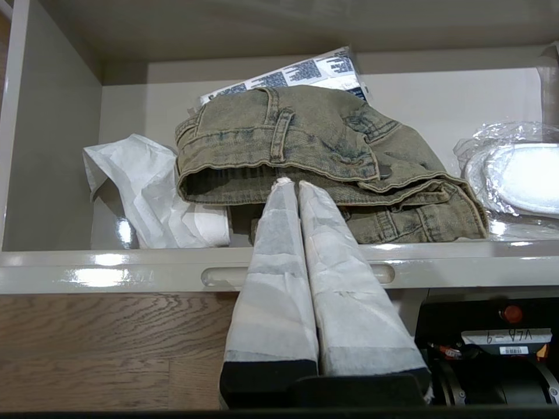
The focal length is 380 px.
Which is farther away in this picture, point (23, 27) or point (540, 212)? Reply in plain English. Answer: Of point (23, 27) and point (540, 212), the one sitting further away is point (540, 212).
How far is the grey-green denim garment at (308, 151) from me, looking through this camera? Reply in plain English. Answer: The estimated depth of the grey-green denim garment at (308, 151) from the camera is 320 mm.
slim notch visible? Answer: yes
